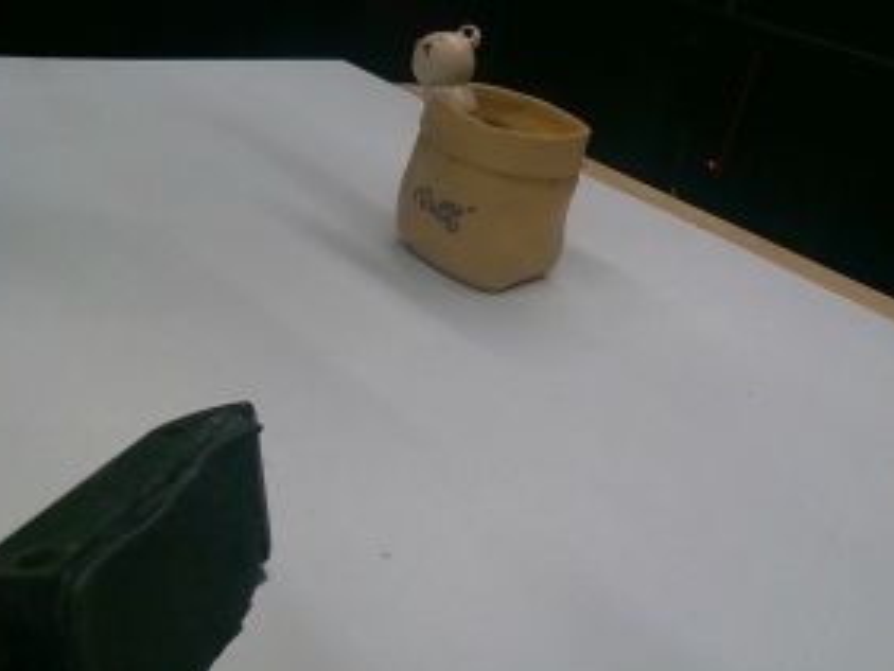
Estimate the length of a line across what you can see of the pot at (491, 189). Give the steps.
Physical size ≈ 8.0 cm
Edges: (412, 152), (583, 168)
Size in pixels = √((583 - 412)² + (168 - 152)²) = 172 px
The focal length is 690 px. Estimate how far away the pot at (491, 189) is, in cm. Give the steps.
Depth = focal length · physical size / size in pixels = 690 · 8.0 / 172 = 32.1 cm
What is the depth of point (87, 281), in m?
0.271
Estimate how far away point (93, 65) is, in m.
0.487
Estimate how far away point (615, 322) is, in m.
0.336
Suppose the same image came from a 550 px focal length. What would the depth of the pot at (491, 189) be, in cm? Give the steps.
Depth = focal length · physical size / size in pixels = 550 · 8.0 / 172 = 25.6 cm
